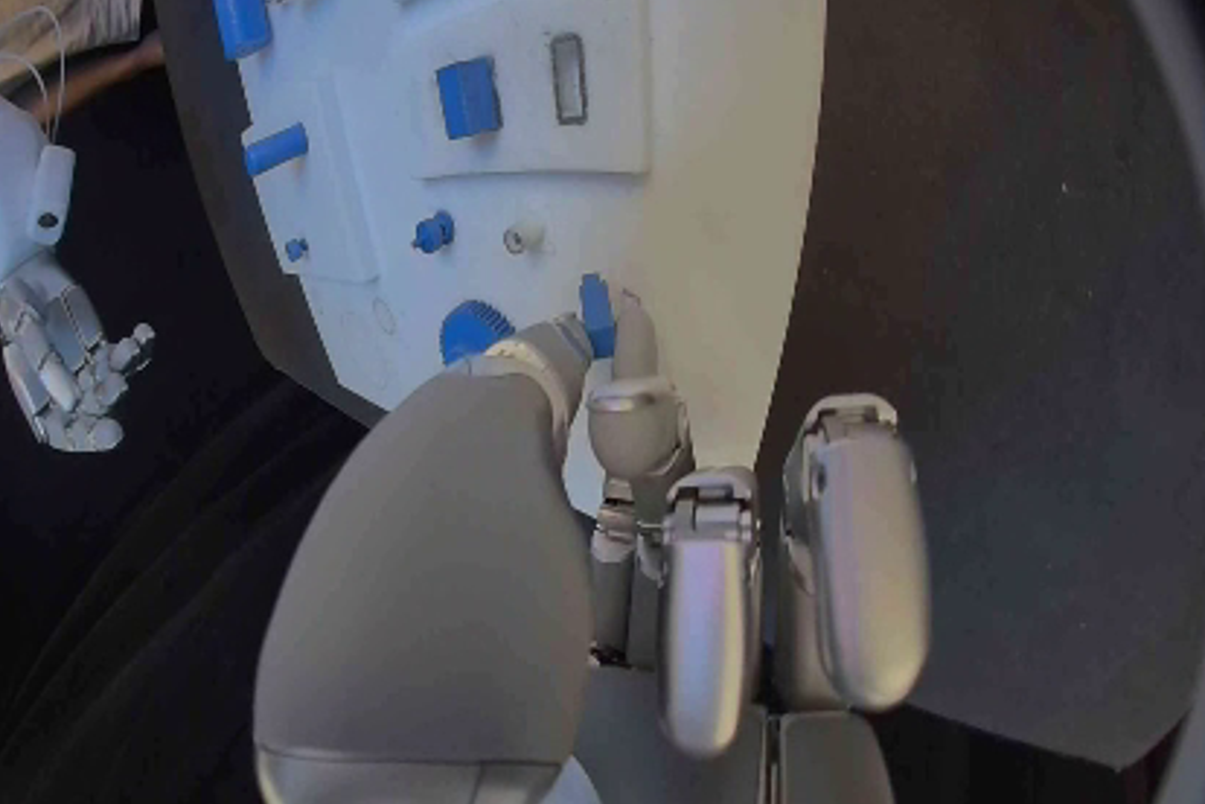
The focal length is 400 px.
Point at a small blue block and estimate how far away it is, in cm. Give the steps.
Pixel: (470, 97)
Edges: (461, 61), (476, 133)
Apparent size = sqrt((476 - 461)^2 + (133 - 61)^2) = 74 px
Physical size: about 2.1 cm
Depth = focal length * physical size / apparent size = 400 * 2.1 / 74 = 11.4 cm
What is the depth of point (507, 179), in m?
0.153
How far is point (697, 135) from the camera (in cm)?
10.6
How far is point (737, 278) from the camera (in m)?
0.124
